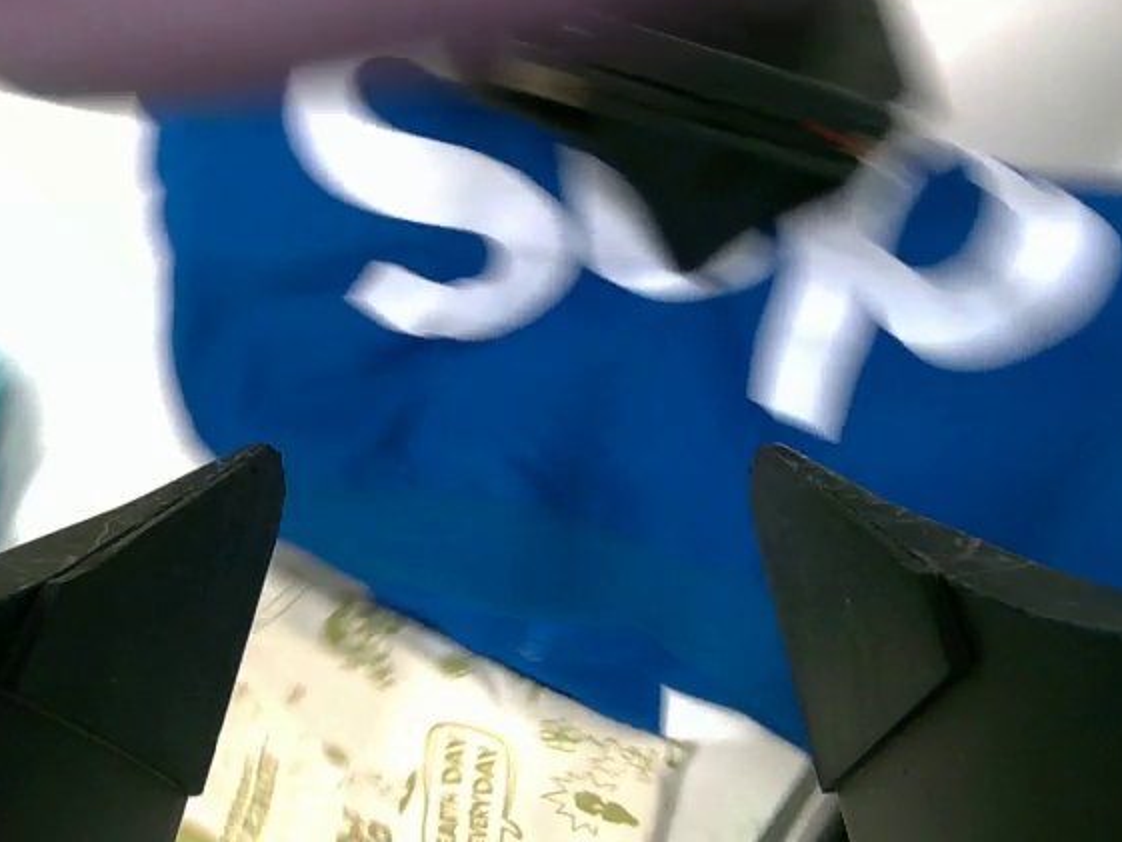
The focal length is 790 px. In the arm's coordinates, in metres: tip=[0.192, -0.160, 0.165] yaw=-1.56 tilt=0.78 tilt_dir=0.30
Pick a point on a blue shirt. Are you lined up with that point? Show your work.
Blue shirt: at (557, 483)
Where the gripper would land if lowered straight down: (635, 356)
Error right in the picture ~ -0.031 m
Error up in the picture ~ -0.052 m
Picture right, in the arm's axes = (cos(yaw), sin(yaw)) = (cos(-1.56), sin(-1.56)) = (0.011, -1.000)
Picture up, in the arm's axes = (-sin(yaw), cos(yaw)) = (1.000, 0.011)
Move = error right * picture right + error up * picture up = -0.031 * (0.011, -1.000) + (-0.052) * (1.000, 0.011) = (-0.052, 0.030) m
Target = tip + move = (0.192, -0.160) + (-0.052, 0.030) = (0.140, -0.130) m
Distance to move = sqrt((-0.052)**2 + 0.030**2) = 0.060 m
Lined up (within 0.02 m)? 0.060 >= 0.02, so no
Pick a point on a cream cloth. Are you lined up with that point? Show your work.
Cream cloth: at (421, 747)
Where the gripper would land if lowered straight down: (635, 356)
Error right in the picture ~ -0.077 m
Error up in the picture ~ -0.154 m
Picture right, in the arm's axes = (cos(yaw), sin(yaw)) = (cos(-1.56), sin(-1.56)) = (0.011, -1.000)
Picture up, in the arm's axes = (-sin(yaw), cos(yaw)) = (1.000, 0.011)
Move = error right * picture right + error up * picture up = -0.077 * (0.011, -1.000) + (-0.154) * (1.000, 0.011) = (-0.155, 0.075) m
Target = tip + move = (0.192, -0.160) + (-0.155, 0.075) = (0.037, -0.085) m
Distance to move = sqrt((-0.155)**2 + 0.075**2) = 0.172 m
Lined up (within 0.02 m)? 0.172 >= 0.02, so no
